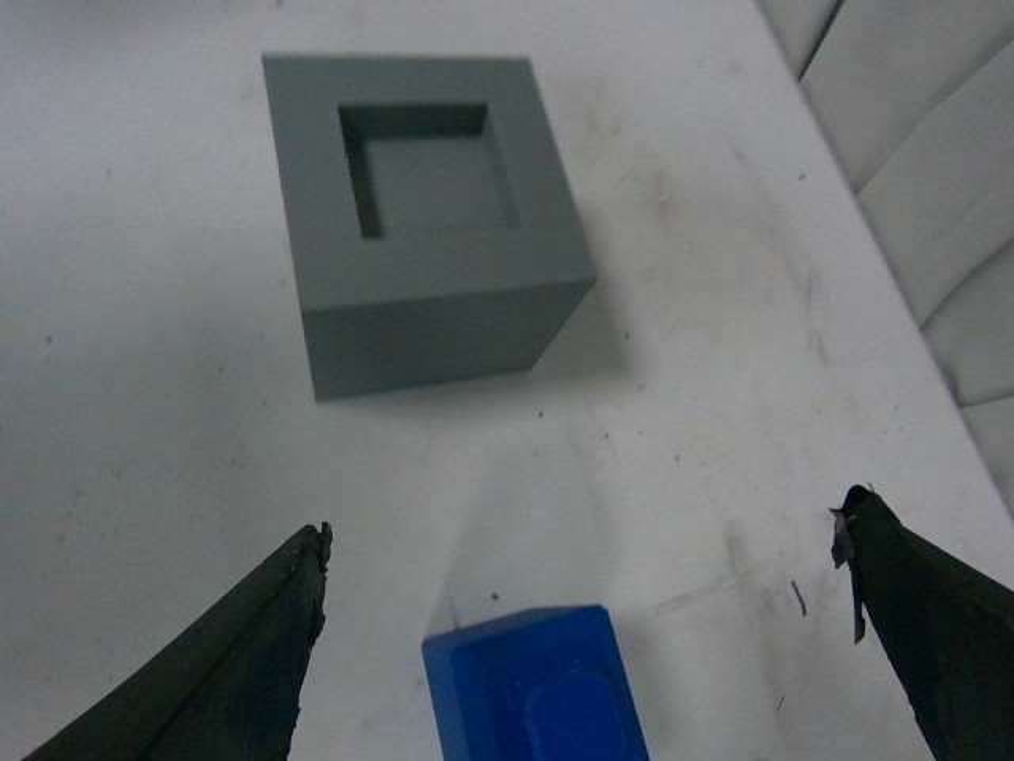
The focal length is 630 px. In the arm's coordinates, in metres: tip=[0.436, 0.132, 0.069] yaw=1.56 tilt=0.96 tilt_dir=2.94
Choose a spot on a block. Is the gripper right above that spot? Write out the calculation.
Block: pixel (537, 690)
Where the gripper would land: (418, 600)
Offset right in the picture: about 0.017 m
Offset up in the picture: about -0.026 m
Picture right, in the arm's axes = (cos(yaw), sin(yaw)) = (cos(1.56), sin(1.56)) = (0.011, 1.000)
Picture up, in the arm's axes = (-sin(yaw), cos(yaw)) = (-1.000, 0.011)
Move = offset right * picture right + offset up * picture up = 0.017 * (0.011, 1.000) + (-0.026) * (-1.000, 0.011) = (0.026, 0.017) m
Target = tip + move = (0.436, 0.132) + (0.026, 0.017) = (0.462, 0.149) m
Length of the move = sqrt(0.026^2 + 0.017^2) = 0.031 m
Lined up (within 0.02 m)? 0.031 >= 0.02, so no
